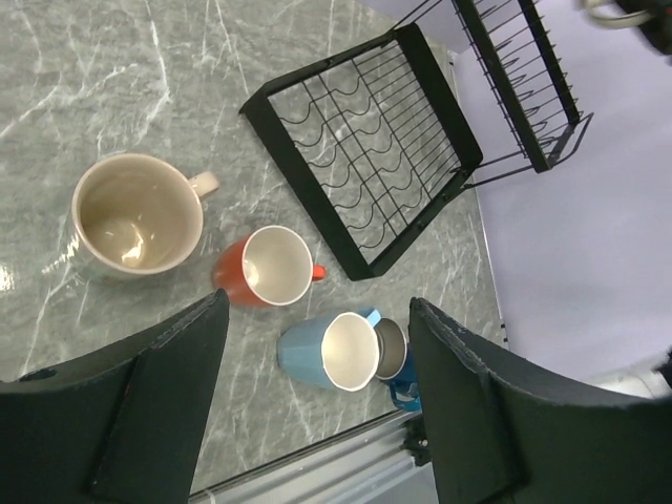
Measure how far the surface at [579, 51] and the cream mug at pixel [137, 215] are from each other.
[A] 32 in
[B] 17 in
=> A
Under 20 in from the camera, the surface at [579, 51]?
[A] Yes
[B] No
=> B
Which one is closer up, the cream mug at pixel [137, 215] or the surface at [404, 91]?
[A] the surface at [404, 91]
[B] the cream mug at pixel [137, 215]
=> B
